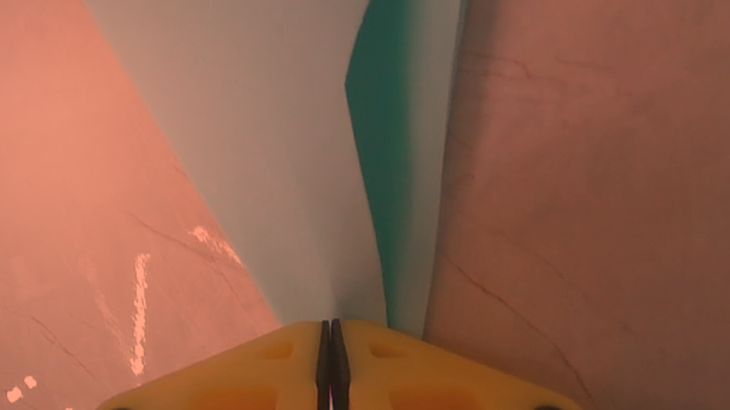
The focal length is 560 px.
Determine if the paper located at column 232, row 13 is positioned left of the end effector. Yes
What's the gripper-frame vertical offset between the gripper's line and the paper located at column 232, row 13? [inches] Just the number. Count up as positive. +2.0
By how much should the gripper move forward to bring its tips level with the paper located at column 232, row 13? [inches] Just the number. 0.8
